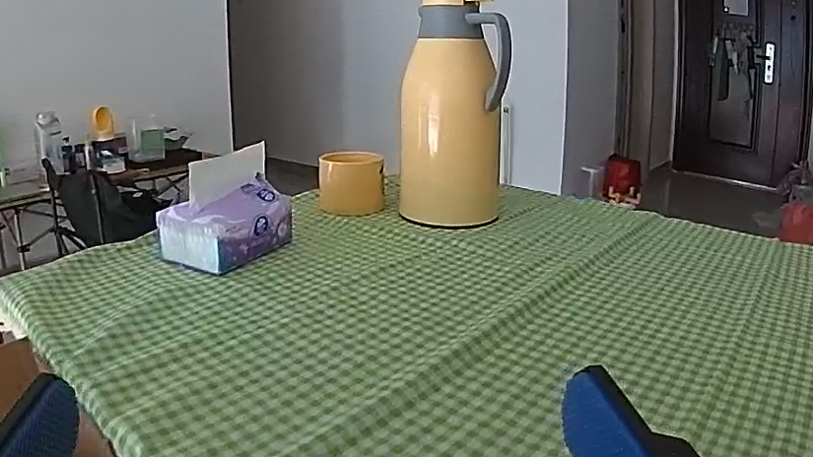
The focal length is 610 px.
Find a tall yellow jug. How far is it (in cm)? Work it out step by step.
Pixel: (452, 89)
Edges: (401, 104), (498, 112)
Apparent size = sqrt((498 - 401)^2 + (112 - 104)^2) = 97 px
True size: about 12.9 cm
Distance = focal length * true size / apparent size = 610 * 12.9 / 97 = 81.1 cm
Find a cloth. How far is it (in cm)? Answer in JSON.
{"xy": [337, 418], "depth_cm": 39.1}
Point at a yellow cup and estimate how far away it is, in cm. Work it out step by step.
Pixel: (349, 173)
Edges: (319, 183), (382, 183)
Apparent size = 382 - 319 = 63 px
True size: about 9.0 cm
Distance = focal length * true size / apparent size = 610 * 9.0 / 63 = 87.1 cm
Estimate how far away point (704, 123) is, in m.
4.213
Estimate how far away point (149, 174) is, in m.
2.321
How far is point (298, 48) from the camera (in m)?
4.205
